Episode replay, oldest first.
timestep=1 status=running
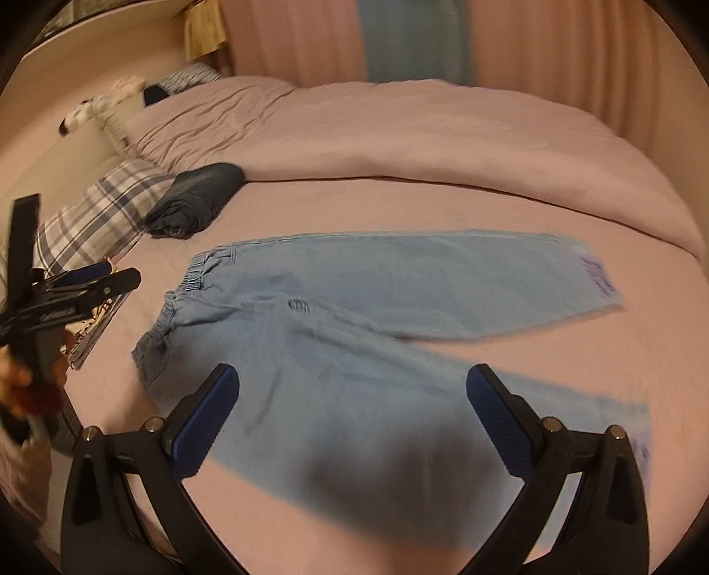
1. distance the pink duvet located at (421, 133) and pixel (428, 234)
roughly 25.0 cm
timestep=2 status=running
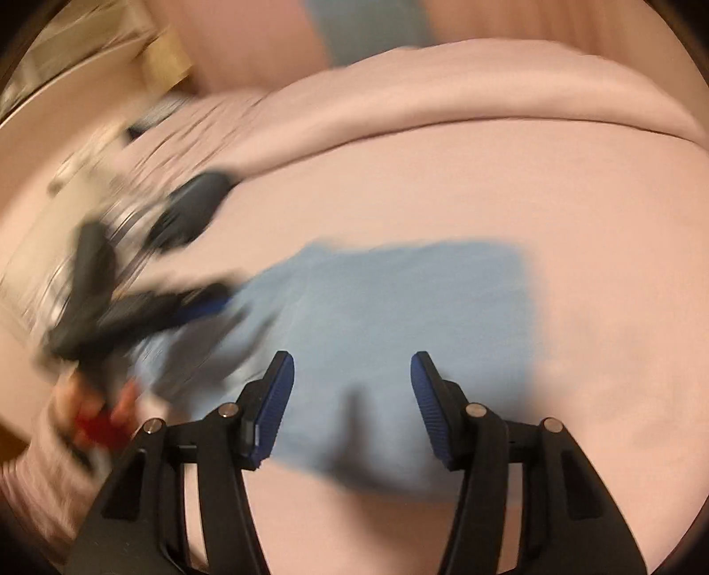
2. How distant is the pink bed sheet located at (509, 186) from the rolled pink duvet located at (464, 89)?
I'd say 22.9 cm.
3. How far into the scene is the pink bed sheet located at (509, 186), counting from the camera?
26.2 cm or so.
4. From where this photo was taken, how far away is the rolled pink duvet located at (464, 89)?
The rolled pink duvet located at (464, 89) sits about 33.4 cm away.
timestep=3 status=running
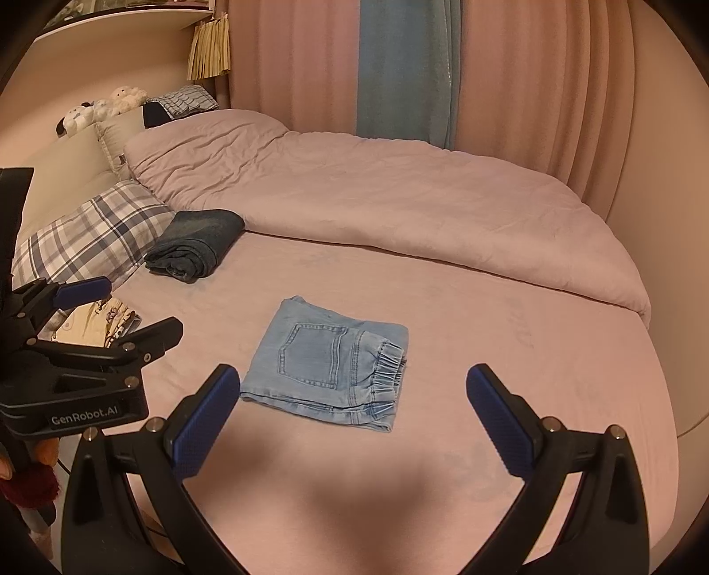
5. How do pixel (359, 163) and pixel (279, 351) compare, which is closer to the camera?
Pixel (279, 351), it seems.
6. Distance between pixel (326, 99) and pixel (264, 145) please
Roughly 43.0 cm in a straight line.
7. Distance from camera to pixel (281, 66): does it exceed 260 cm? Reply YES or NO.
NO
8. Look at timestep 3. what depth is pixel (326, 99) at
The depth is 114.4 cm.
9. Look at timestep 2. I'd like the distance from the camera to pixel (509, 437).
Pixel (509, 437) sits about 7.0 cm away.
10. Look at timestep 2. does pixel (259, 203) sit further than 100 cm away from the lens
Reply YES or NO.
NO
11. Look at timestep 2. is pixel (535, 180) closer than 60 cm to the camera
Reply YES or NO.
YES
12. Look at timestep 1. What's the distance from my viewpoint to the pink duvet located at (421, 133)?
Somewhere near 45.7 cm.
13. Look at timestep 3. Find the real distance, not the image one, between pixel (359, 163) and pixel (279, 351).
77.1 cm or so.
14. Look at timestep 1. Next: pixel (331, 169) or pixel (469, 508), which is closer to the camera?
That's pixel (469, 508).
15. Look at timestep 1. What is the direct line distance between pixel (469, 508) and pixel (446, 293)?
~21.8 cm
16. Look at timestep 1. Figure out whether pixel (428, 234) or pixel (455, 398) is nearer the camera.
I'd say pixel (455, 398).
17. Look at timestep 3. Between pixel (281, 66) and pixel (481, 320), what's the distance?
My estimate is 156.1 cm.
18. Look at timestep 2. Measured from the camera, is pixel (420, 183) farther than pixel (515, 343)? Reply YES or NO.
YES
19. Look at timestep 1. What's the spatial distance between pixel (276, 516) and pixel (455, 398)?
My estimate is 18.5 cm.
